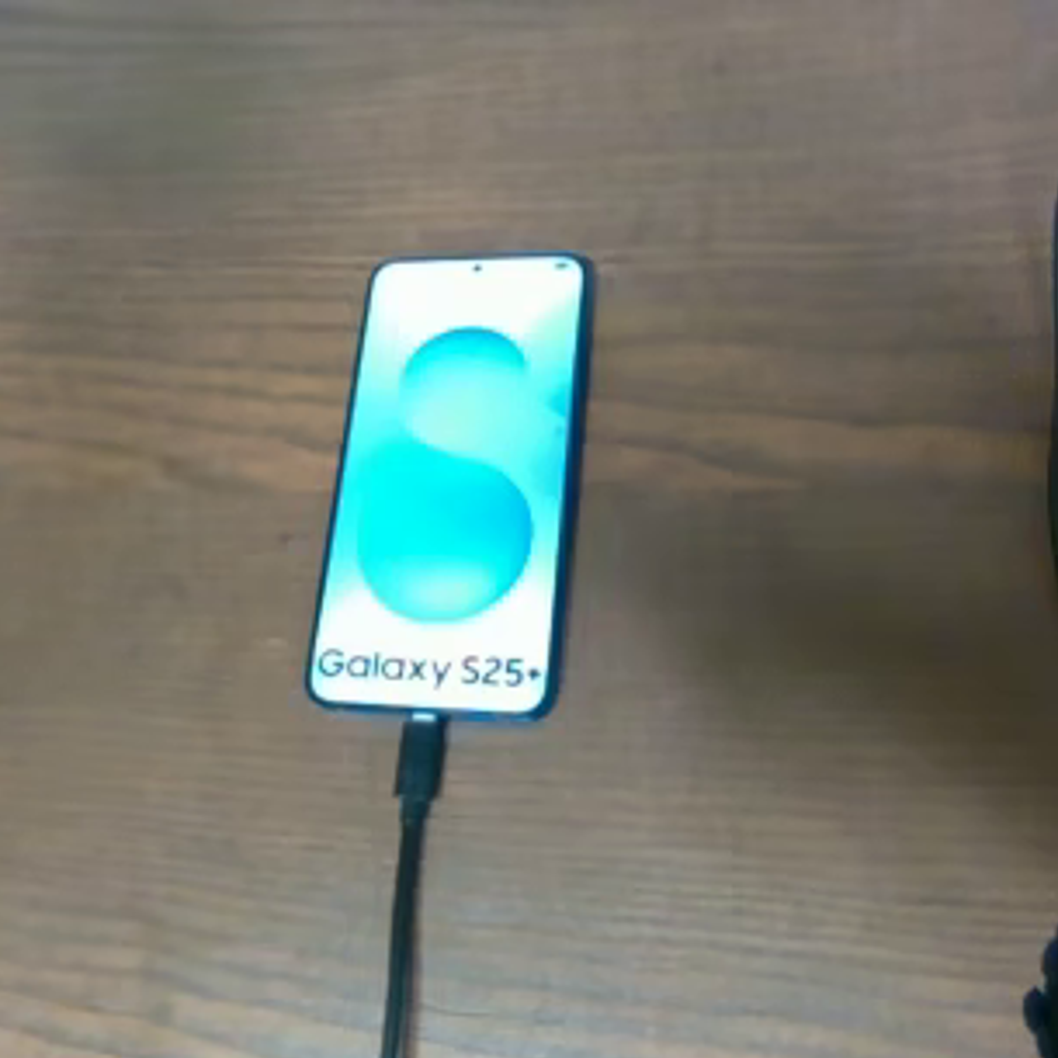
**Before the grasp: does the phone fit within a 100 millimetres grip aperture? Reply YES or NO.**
YES.

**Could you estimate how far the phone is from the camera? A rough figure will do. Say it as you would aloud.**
Three hundred fifty-seven millimetres.

